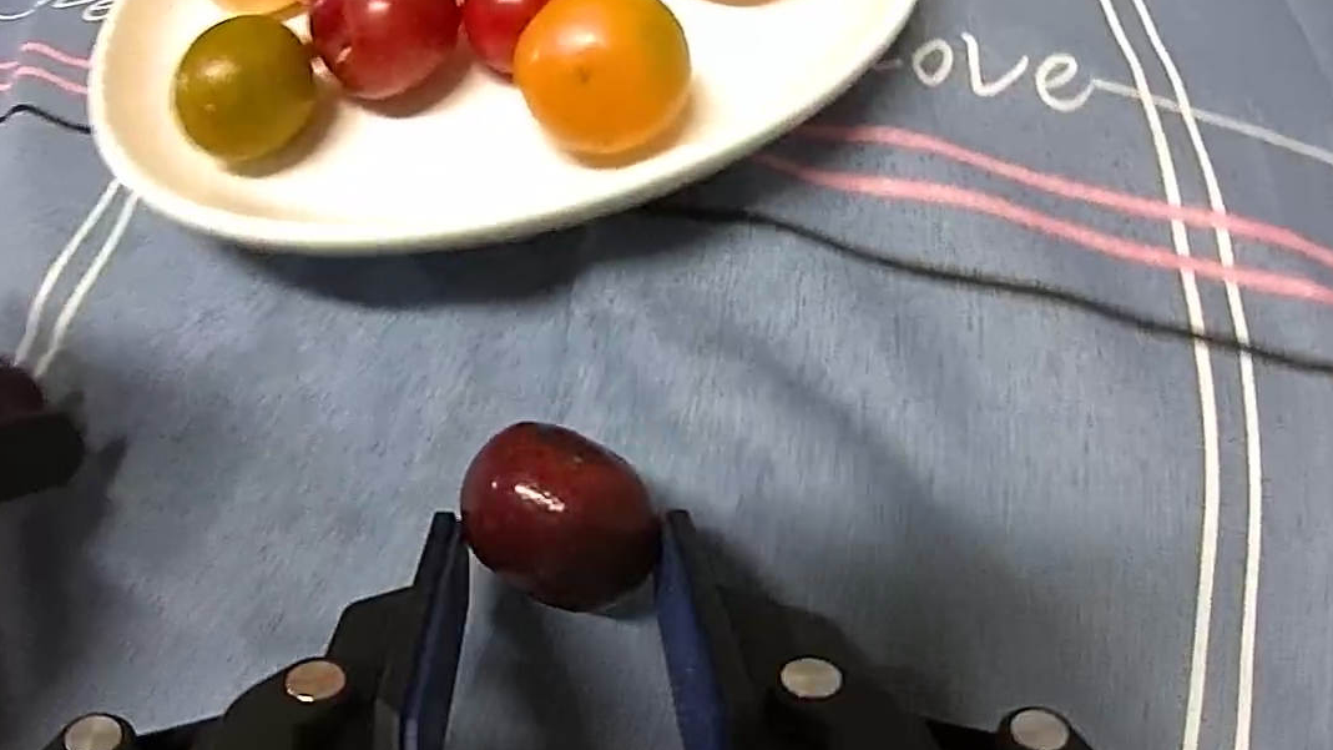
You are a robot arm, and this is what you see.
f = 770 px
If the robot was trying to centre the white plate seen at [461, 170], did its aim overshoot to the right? yes
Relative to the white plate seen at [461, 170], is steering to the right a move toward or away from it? away from
